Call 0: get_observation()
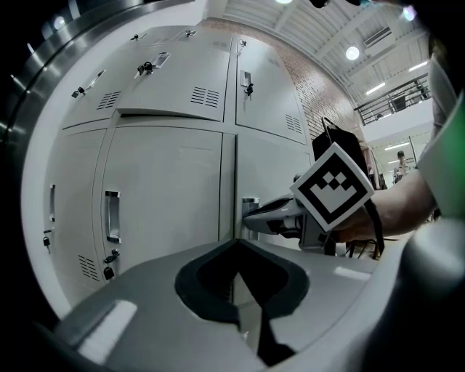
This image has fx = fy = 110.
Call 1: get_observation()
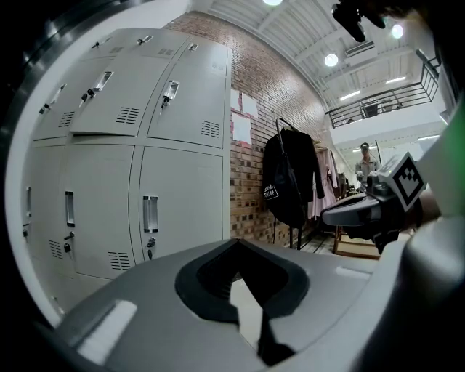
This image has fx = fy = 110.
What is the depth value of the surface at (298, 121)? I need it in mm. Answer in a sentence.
The camera sees the surface at (298, 121) at a depth of 1532 mm.
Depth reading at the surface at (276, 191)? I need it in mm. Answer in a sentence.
The distance between the lens and the surface at (276, 191) is 750 mm.
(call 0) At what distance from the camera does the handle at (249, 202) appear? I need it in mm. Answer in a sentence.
The distance from the camera to the handle at (249, 202) is 235 mm.
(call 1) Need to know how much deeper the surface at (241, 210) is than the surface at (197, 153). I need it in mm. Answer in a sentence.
Behind the surface at (197, 153), at a greater camera distance, sits the surface at (241, 210), by 560 mm.
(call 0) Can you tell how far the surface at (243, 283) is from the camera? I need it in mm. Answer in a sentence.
Along the camera's viewing axis, the surface at (243, 283) is 204 mm out.
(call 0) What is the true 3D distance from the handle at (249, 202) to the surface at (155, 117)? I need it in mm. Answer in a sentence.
Measured point to point, the handle at (249, 202) and the surface at (155, 117) are 291 mm apart.
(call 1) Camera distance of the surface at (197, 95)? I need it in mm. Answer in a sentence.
Along the camera's viewing axis, the surface at (197, 95) is 359 mm out.
